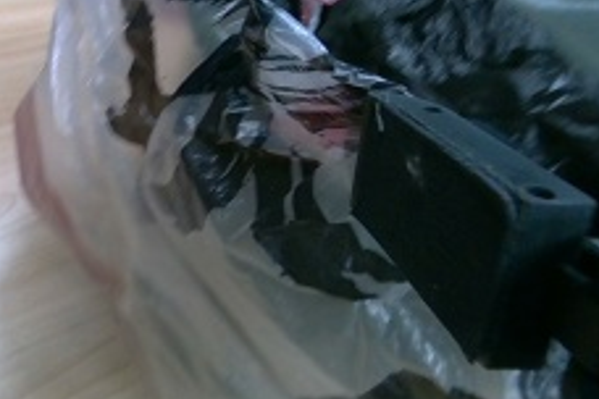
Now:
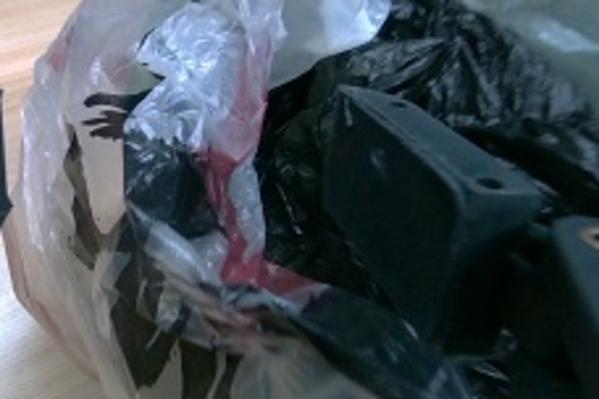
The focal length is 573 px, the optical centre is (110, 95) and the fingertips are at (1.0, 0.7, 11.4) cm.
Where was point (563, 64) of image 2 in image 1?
[538, 16]
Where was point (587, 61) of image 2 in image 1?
[556, 15]
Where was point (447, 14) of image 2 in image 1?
out of view
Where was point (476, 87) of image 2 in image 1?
[465, 32]
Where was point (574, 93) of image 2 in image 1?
[548, 40]
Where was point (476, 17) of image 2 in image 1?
out of view
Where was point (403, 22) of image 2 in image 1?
out of view
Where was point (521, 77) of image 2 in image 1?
[503, 26]
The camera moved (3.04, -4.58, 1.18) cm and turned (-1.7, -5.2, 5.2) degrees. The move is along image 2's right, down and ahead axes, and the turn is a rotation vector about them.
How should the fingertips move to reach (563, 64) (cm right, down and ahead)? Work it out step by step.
Match in image 1: (538, 16)
Lens distortion: small
Corrected for the turn = (538, 16) rotated by (1.7, 5.2, -5.2) degrees = (617, -52)
Parallax in y = -52 - 64 = -116 px
Pixels from centre = -52 - 95 = -147 px
Depth = (focal length × move down - pixels from centre × move ahead) / parallax = (573 × (-4.58) - (-147) × 1.18) / (-116) = (-2624.34 - (-173.46)) / (-116) = -2450.88 / (-116) = 21.1 cm
Right of the camera ≈ 16.9 cm
Down from the camera ≈ -1.2 cm
From the fingertips = (right, down, depth) - fingertips = (16.9, -1.2, 21.1) - (1.0, 0.7, 11.4) = (15.9, -1.9, 9.7) cm
Between the fingers? no
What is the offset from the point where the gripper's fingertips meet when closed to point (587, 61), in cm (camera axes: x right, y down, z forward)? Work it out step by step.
Match in image 1: (556, 15)
Lens distortion: small
Corrected for the turn = (556, 15) rotated by (1.7, 5.2, -5.2) degrees = (638, -56)
Parallax in y = -56 - 61 = -117 px
Pixels from centre = -56 - 95 = -151 px
Depth = (focal length × move down - pixels from centre × move ahead) / parallax = (573 × (-4.58) - (-151) × 1.18) / (-117) = (-2624.34 - (-178.18)) / (-117) = -2446.16 / (-117) = 20.9 cm
Right of the camera ≈ 17.6 cm
Down from the camera ≈ -1.2 cm
From the fingertips = (right, down, depth) - fingertips = (17.6, -1.2, 20.9) - (1.0, 0.7, 11.4) = (16.6, -1.9, 9.5) cm
Between the fingers? no
